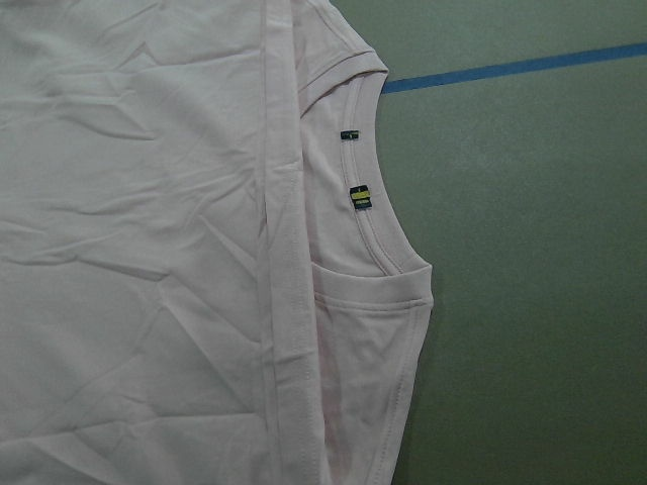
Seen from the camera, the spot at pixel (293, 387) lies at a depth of 266 millimeters.
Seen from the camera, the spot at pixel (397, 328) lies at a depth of 270 millimeters.
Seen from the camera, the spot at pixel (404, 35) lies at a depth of 351 millimeters.
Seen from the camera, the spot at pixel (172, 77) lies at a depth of 378 millimeters.
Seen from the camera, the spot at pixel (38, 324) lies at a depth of 314 millimeters.
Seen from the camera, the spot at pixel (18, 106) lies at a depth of 398 millimeters.
